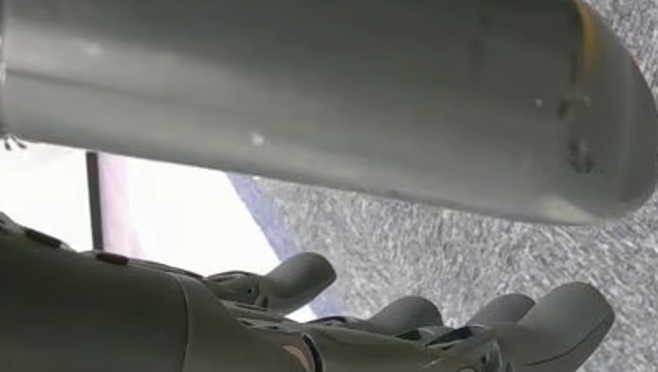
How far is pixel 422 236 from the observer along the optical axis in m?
1.153

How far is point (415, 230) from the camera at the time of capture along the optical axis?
45.71 inches

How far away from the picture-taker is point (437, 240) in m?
1.118

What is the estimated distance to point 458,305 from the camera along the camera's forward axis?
1103 mm

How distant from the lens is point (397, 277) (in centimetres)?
123.8

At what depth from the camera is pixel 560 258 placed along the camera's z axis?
890 mm

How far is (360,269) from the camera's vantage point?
53.02 inches
